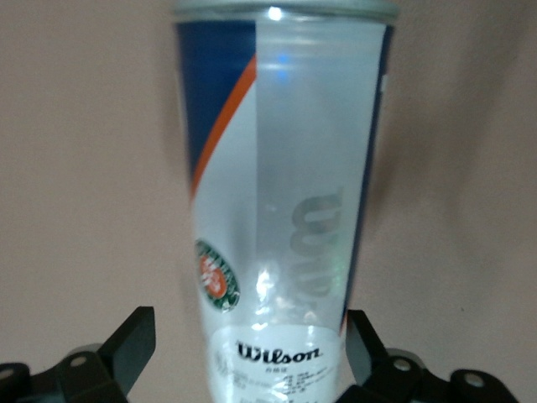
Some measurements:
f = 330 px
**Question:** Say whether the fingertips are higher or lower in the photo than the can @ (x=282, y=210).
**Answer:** lower

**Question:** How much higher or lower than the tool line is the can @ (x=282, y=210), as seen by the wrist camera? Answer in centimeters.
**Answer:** 6.6 up

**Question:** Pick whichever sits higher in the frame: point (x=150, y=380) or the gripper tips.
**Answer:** the gripper tips

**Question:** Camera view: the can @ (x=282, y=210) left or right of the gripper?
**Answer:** right

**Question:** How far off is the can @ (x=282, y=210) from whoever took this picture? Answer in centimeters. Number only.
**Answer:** 10.3

